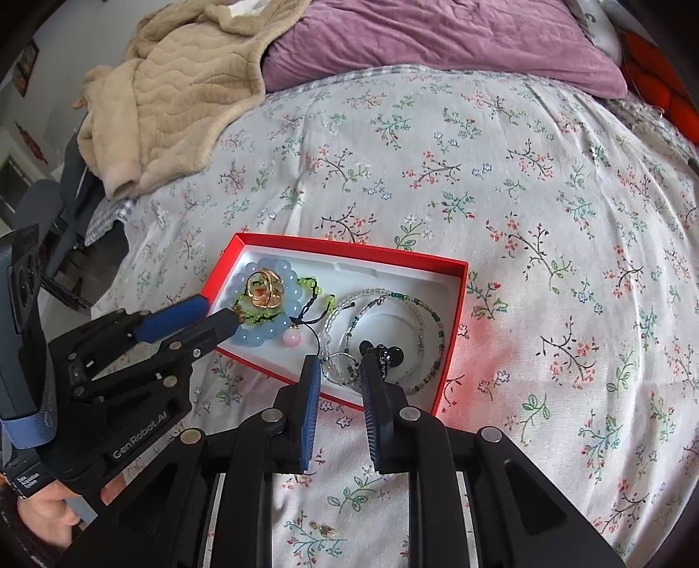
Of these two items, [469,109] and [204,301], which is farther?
[469,109]

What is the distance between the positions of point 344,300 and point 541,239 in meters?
0.171

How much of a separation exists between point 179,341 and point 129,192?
67.8 cm

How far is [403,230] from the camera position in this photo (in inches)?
8.68

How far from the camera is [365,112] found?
10.73 inches

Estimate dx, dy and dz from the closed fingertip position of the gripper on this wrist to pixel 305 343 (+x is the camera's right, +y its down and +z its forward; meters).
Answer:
(-0.025, -0.006, 0.037)

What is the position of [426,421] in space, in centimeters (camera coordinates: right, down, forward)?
(2.6, 3.9, 7.3)

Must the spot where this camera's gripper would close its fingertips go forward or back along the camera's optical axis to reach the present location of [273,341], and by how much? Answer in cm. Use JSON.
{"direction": "forward", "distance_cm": 4.1}

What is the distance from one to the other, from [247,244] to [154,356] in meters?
0.131

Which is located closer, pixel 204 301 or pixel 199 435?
pixel 199 435

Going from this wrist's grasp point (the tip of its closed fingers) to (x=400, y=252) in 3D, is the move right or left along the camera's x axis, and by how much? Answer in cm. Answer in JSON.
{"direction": "right", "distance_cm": 3.3}

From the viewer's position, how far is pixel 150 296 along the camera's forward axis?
0.300 m

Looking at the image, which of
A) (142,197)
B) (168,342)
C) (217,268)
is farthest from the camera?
(142,197)

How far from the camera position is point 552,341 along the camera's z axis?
0.471 feet

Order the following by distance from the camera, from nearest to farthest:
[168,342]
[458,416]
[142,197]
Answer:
[168,342] < [458,416] < [142,197]

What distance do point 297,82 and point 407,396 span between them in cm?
59.4

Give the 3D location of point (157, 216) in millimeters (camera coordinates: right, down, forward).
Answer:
(-364, -155, 422)

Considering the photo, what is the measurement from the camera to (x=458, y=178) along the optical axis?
0.226 m

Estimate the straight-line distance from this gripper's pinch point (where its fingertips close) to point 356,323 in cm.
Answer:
4.1

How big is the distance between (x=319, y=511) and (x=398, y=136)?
352mm

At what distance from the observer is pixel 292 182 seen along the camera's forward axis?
300 millimetres

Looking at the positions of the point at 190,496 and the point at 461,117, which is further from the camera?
the point at 461,117

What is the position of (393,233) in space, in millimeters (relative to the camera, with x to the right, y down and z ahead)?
(43, -53, 222)

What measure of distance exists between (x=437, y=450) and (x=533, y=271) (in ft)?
0.564

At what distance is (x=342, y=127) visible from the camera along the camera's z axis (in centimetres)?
27.7

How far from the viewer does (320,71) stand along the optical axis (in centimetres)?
39.4

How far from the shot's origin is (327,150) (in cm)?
27.9
